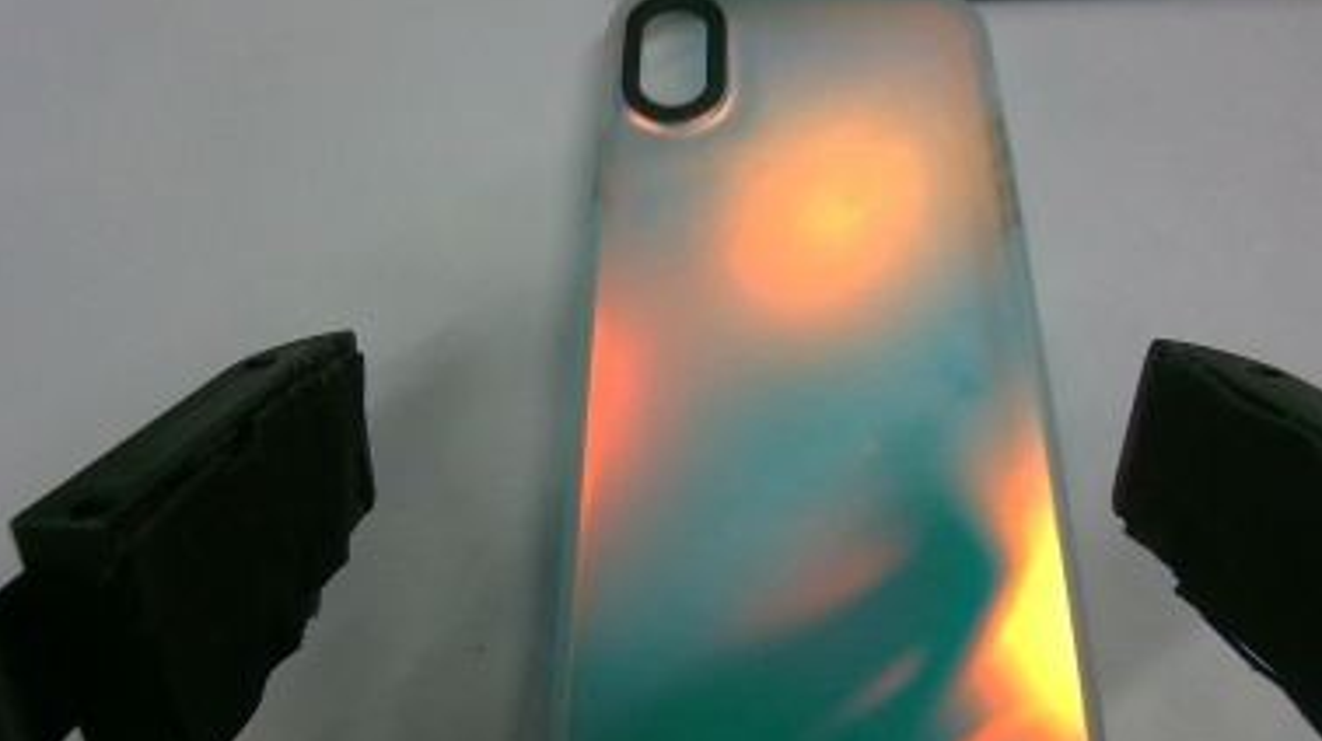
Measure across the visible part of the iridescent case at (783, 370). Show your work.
True span ~ 7.0 cm
Endpoints: (592, 370), (1040, 370)
Apparent span = 1040 - 592 = 448 px
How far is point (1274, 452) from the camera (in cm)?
6.9
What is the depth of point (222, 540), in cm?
6.4
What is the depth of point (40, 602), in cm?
5.4
